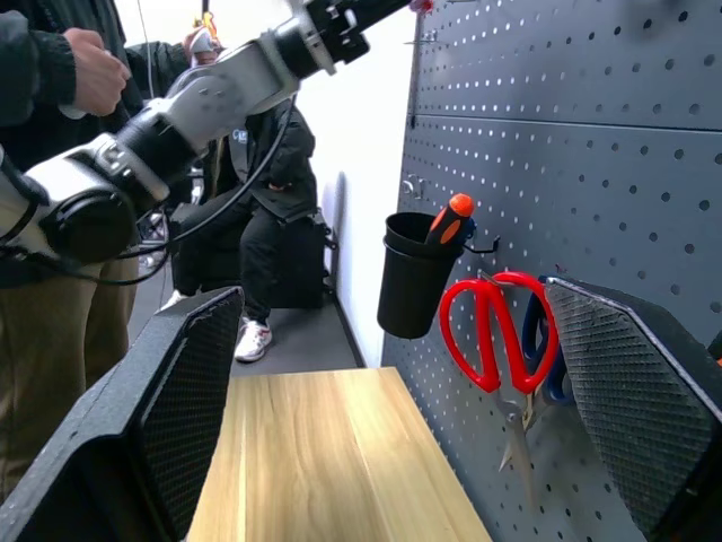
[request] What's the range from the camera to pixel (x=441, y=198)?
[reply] 55.8 centimeters
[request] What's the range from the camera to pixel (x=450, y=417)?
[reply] 56.7 centimeters
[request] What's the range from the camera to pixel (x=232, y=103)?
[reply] 33.7 centimeters
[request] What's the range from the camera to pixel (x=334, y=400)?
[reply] 63.3 centimeters
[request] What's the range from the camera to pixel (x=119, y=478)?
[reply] 6.1 centimeters
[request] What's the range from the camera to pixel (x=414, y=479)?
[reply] 50.2 centimeters
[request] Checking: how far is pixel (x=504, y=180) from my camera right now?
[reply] 41.0 centimeters
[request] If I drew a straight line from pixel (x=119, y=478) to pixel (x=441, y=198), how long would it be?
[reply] 53.0 centimeters
